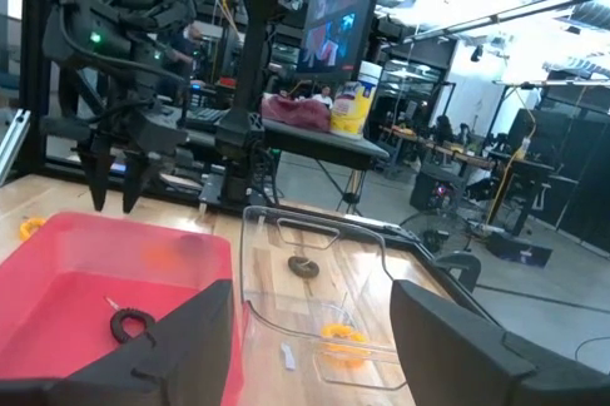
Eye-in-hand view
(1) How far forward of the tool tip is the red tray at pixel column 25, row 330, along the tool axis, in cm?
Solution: 19.5
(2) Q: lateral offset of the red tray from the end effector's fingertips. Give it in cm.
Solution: 22.7 left
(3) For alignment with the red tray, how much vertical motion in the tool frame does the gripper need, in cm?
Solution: 14.8 down
